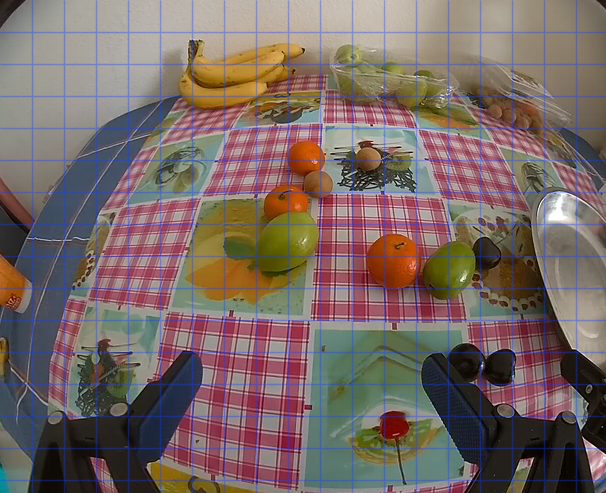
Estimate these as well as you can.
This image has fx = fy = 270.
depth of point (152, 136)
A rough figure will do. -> Approx. 371 mm.
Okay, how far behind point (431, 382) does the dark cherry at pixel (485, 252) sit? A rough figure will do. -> Approx. 95 mm.
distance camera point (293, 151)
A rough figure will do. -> Approx. 247 mm.
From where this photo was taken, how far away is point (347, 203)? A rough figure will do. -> Approx. 243 mm.
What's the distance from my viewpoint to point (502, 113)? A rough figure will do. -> Approx. 323 mm.
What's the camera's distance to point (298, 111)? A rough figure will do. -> Approx. 341 mm.
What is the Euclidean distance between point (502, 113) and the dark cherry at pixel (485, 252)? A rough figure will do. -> Approx. 342 mm.
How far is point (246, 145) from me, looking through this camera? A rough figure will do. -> Approx. 310 mm.
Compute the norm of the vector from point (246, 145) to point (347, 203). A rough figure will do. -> Approx. 157 mm.
